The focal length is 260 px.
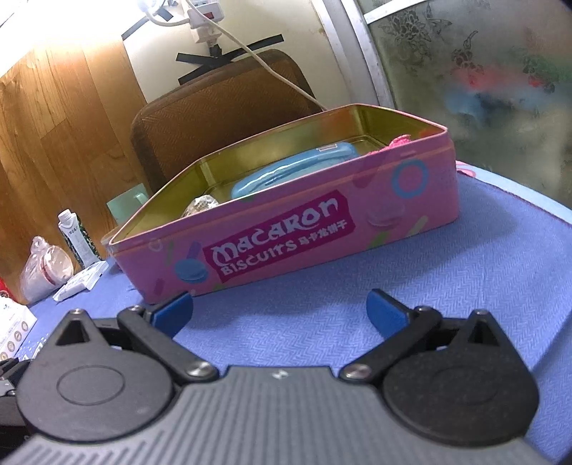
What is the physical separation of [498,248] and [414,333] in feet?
0.40

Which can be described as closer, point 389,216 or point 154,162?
point 389,216

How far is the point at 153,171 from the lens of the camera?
0.47m

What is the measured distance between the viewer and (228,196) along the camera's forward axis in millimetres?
417

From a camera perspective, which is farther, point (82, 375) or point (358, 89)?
point (358, 89)

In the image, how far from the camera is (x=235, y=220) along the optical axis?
172mm

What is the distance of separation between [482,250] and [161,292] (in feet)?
0.83

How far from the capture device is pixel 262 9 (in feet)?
1.38

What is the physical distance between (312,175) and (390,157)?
51mm

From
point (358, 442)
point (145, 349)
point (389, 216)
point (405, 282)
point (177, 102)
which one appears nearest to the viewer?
point (358, 442)

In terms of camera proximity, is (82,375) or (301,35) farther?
(301,35)

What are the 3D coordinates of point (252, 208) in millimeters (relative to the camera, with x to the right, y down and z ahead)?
(-16, -13, 167)

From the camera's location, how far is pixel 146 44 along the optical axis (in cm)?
39.2

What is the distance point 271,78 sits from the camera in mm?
456

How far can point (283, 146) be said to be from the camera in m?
0.45

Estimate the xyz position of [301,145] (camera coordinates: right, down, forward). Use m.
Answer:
(0.042, -0.146, 0.448)

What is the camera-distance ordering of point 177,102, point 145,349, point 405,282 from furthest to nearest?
point 177,102 > point 405,282 > point 145,349

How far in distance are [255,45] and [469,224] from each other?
505mm

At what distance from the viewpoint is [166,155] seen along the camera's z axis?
461 mm

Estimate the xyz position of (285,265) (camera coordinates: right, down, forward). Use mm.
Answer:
(5, 27, 192)

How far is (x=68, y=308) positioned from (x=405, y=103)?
2.342 feet

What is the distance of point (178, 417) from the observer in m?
0.04

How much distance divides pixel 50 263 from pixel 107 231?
0.16 metres
